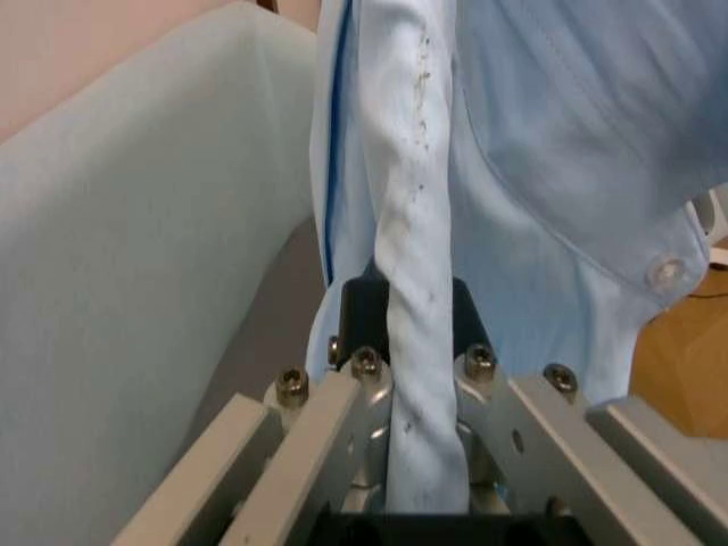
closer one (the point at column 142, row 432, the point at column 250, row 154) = point at column 142, row 432
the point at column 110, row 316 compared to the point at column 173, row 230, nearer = point at column 110, row 316
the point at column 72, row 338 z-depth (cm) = 45
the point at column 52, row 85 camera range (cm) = 45
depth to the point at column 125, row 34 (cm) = 53
